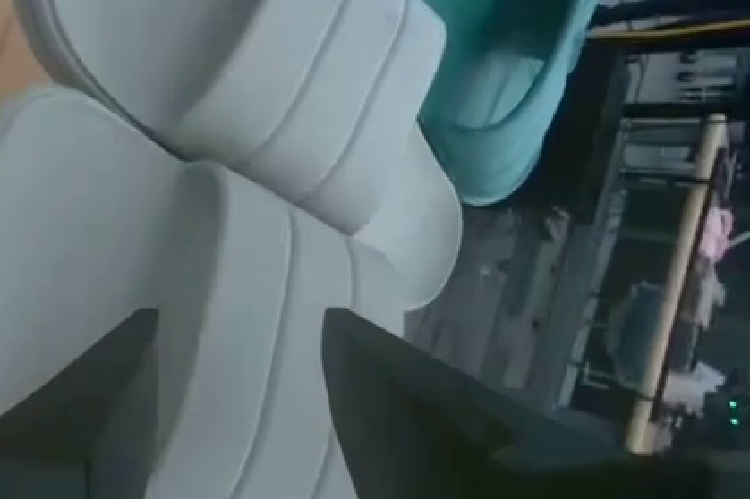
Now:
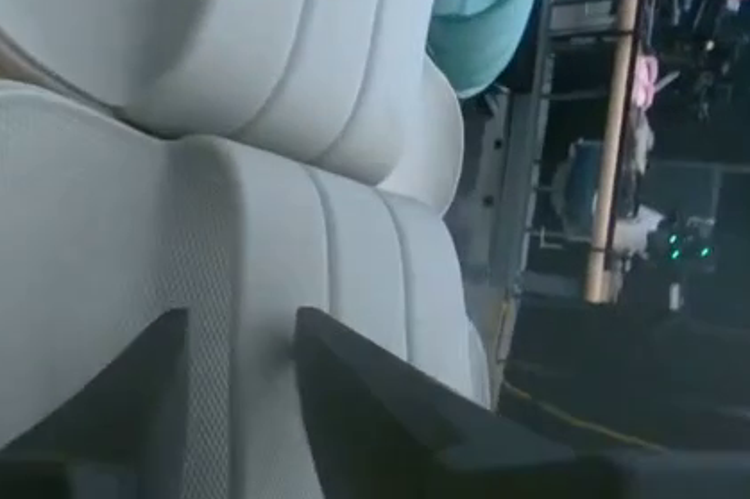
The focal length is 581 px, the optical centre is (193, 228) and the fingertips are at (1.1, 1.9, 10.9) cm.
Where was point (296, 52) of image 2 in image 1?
[292, 112]
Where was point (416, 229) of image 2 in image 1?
[370, 279]
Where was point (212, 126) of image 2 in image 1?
[219, 155]
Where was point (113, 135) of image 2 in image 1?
[141, 148]
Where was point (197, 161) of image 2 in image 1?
[200, 181]
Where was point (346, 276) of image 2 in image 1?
[297, 302]
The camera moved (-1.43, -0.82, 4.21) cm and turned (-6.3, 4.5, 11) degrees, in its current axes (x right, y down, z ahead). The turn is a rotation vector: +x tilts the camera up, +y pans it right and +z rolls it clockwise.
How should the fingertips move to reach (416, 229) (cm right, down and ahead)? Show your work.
In image 1: (370, 279)
Lens distortion: small
Corrected for the turn = (370, 279) rotated by (6.3, -4.5, -11) degrees = (322, 185)
Parallax in x = 322 − 416 = -94 px
Pixels from centre = 322 − 193 = 129 px
Depth = (focal length × move right − pixels from centre × move ahead) / parallax = (581 × (-1.43) − 129 × 4.21) / (-94) = (-830.83 − 543.09) / (-94) = -1373.92 / (-94) = 14.6 cm
Right of the camera = (x − centre x) × depth / focal length = (416 − 193) × 14.6 / 581 = 5.6 cm
Down from the camera = (y − centre y) × depth / focal length = (229 − 228) × 14.6 / 581 = 0.0 cm
Offset = (right, down, depth) − fingertips = (5.6, 0.0, 14.6) − (1.1, 1.9, 10.9) = (4.5, -1.9, 3.7) cm
Between the fingers? no
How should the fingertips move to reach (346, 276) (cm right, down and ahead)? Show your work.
In image 1: (297, 302)
Lens distortion: small
Corrected for the turn = (297, 302) rotated by (6.3, -4.5, -11) degrees = (256, 221)
Parallax in x = 256 − 346 = -90 px
Pixels from centre = 256 − 193 = 63 px
Depth = (focal length × move right − pixels from centre × move ahead) / parallax = (581 × (-1.43) − 63 × 4.21) / (-90) = (-830.83 − 265.23) / (-90) = -1096.06 / (-90) = 12.2 cm
Right of the camera = (x − centre x) × depth / focal length = (346 − 193) × 12.2 / 581 = 3.2 cm
Down from the camera = (y − centre y) × depth / focal length = (276 − 228) × 12.2 / 581 = 1.0 cm
Offset = (right, down, depth) − fingertips = (3.2, 1.0, 12.2) − (1.1, 1.9, 10.9) = (2.1, -0.9, 1.3) cm
Between the fingers? no
